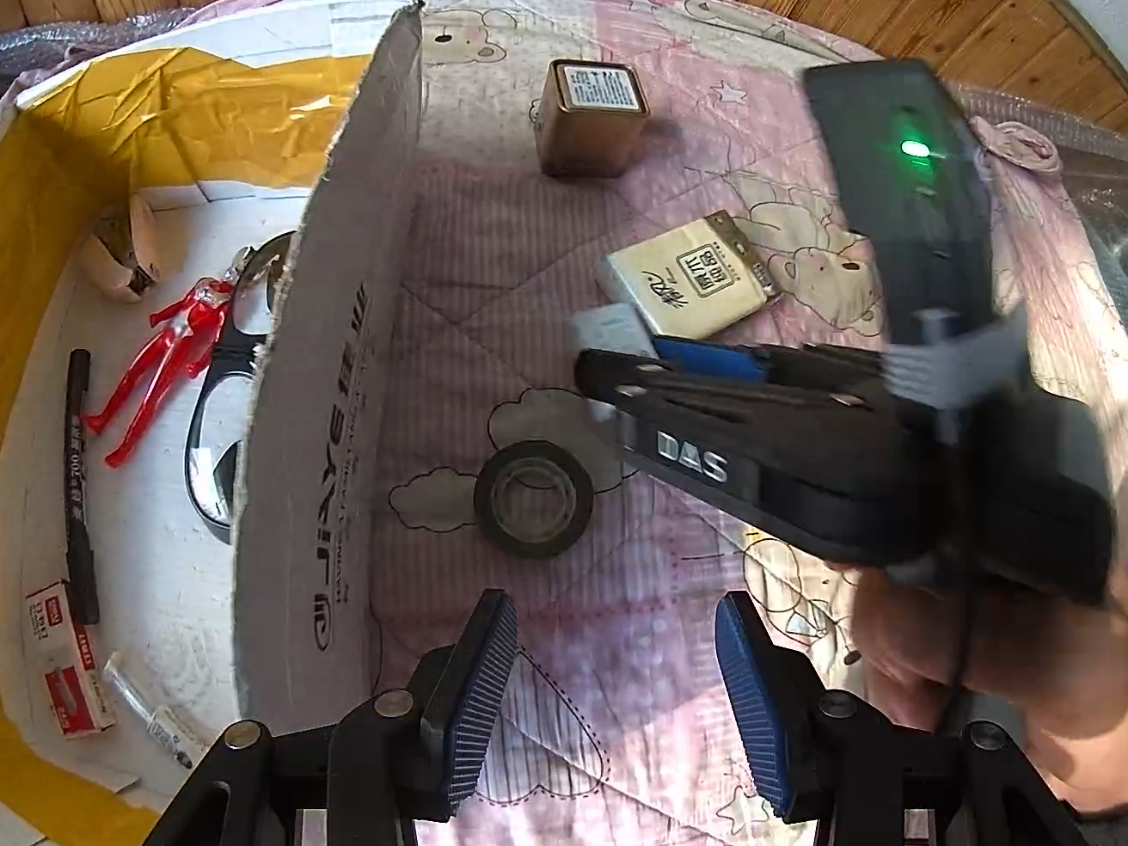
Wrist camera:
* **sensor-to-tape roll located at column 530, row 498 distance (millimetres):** 214
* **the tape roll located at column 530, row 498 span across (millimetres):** 49
